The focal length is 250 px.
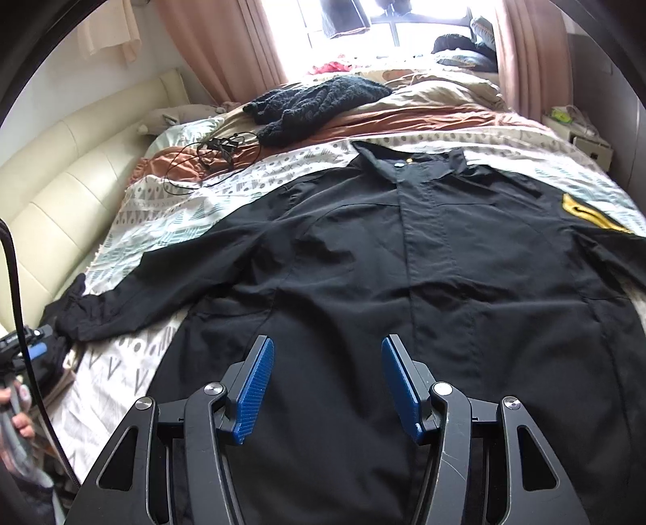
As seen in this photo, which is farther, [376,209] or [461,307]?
[376,209]

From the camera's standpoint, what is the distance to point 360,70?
1.056 m

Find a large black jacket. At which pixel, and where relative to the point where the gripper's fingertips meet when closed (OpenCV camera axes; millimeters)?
(404, 250), offset (82, -65, 127)

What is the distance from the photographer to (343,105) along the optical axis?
64.9 cm

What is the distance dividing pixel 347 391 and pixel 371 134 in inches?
25.42

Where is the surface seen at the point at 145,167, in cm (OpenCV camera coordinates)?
(-70.6, -43.1, 71.6)

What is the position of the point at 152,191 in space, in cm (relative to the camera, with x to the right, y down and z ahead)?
(-57.7, -28.5, 64.4)

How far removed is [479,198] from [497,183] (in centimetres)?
9.0

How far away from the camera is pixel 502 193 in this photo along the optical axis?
11.66 inches

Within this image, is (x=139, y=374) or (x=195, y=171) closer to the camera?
(x=139, y=374)

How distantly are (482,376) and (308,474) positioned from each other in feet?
0.469

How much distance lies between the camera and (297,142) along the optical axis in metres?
0.658

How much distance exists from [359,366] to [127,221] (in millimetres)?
865

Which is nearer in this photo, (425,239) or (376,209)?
(425,239)

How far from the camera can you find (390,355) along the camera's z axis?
99 mm

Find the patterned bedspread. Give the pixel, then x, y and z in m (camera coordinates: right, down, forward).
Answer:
(169, 210), at (-0.458, -0.197, 0.609)

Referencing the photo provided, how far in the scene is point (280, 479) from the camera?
0.128m

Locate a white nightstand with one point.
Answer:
[571,133]

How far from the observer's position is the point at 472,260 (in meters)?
0.222

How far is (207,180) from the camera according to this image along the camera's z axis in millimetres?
685
